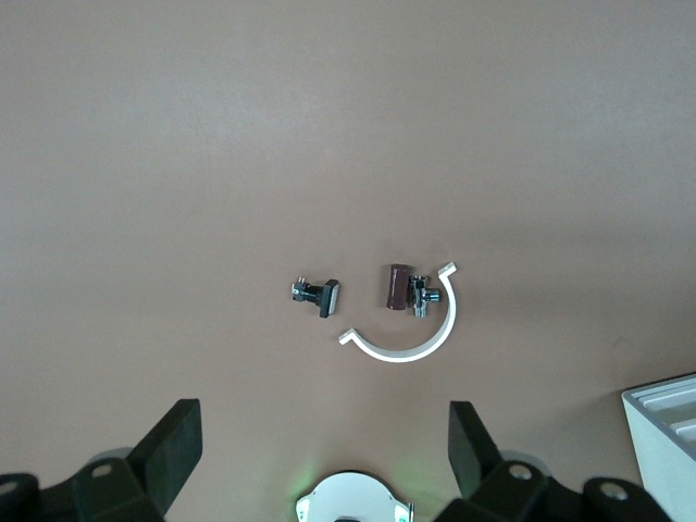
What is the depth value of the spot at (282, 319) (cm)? 64.0cm.
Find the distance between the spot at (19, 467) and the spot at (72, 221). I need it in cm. 47.0cm.
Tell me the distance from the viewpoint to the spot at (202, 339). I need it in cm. 65.8cm.
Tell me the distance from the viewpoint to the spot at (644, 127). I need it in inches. 21.3in.
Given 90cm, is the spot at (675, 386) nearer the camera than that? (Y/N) Y.
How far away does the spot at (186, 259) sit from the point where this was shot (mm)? 629mm.
